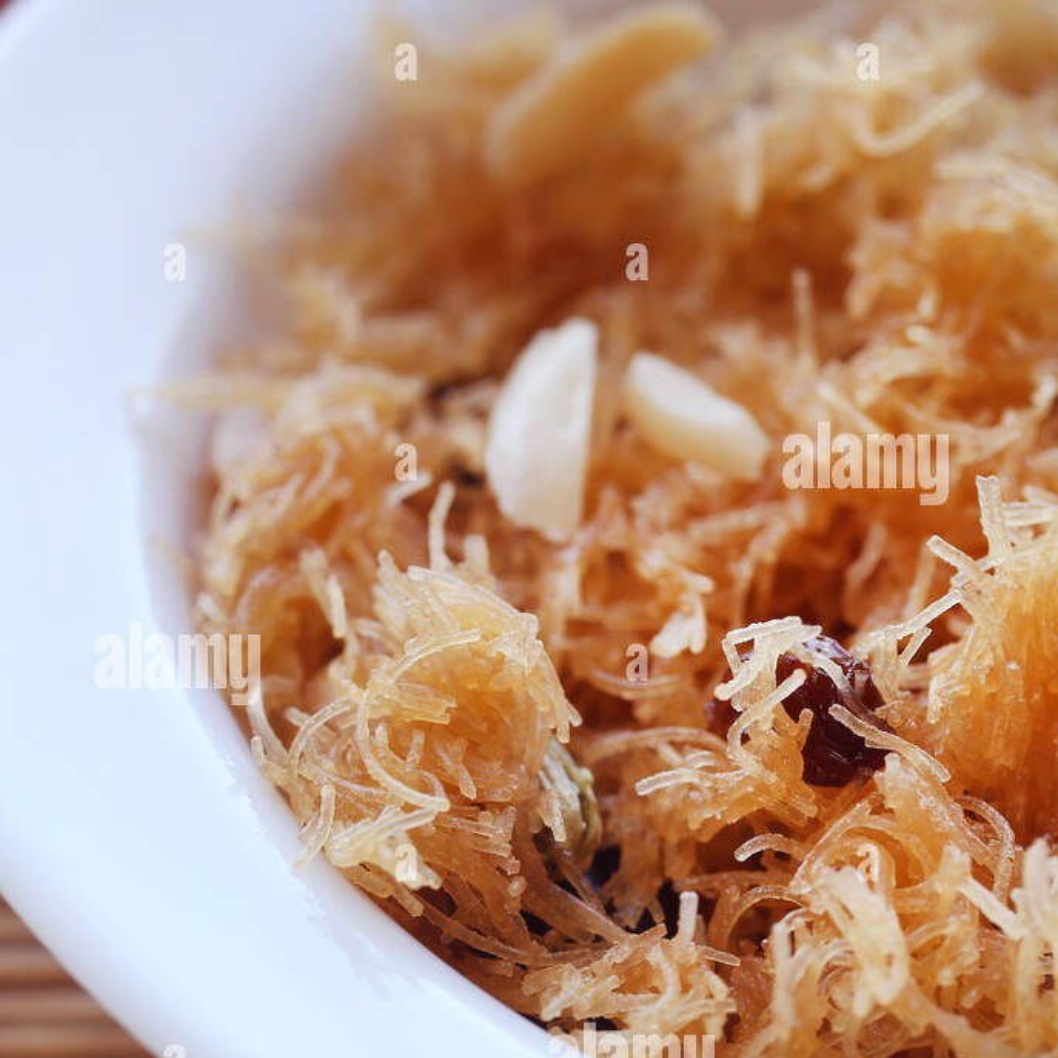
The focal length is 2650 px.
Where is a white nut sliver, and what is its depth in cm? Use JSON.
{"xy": [544, 428], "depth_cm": 17.0}
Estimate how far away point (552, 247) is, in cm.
19.1
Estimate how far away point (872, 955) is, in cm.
14.4
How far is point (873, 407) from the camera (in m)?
0.171
